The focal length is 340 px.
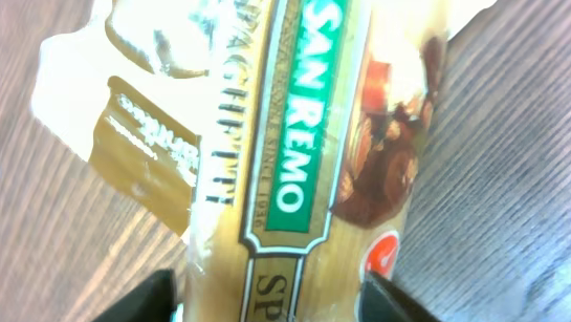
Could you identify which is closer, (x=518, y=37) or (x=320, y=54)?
(x=320, y=54)

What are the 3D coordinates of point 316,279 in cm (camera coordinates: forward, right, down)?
(8.3, 0.8, 2.9)

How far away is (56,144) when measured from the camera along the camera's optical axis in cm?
21.0

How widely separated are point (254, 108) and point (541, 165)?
13.2 cm

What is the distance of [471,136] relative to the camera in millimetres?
148

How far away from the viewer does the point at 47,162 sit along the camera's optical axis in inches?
8.40

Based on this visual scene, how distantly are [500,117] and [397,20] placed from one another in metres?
0.089

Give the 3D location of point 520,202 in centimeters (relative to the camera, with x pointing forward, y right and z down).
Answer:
(14.5, 9.7, 1.7)

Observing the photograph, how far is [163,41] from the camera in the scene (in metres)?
0.148

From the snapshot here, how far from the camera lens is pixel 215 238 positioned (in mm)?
73

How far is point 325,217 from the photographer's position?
0.268 feet

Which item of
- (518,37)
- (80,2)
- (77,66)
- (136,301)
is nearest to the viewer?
(136,301)

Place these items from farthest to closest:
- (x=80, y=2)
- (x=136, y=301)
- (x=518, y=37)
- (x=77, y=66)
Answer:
(x=80, y=2) > (x=77, y=66) > (x=518, y=37) > (x=136, y=301)

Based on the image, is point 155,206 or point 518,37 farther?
point 155,206

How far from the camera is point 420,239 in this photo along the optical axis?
157 millimetres

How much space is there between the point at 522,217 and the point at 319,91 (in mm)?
121

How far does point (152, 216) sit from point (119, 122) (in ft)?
0.196

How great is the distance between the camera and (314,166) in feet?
0.257

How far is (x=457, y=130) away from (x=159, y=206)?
0.495ft

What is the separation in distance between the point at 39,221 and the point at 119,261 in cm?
7.0

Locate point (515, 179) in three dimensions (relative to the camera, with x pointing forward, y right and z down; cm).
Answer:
(14.5, 9.5, 0.8)

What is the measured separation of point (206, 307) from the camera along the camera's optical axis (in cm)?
7.7

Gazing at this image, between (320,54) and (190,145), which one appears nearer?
(320,54)
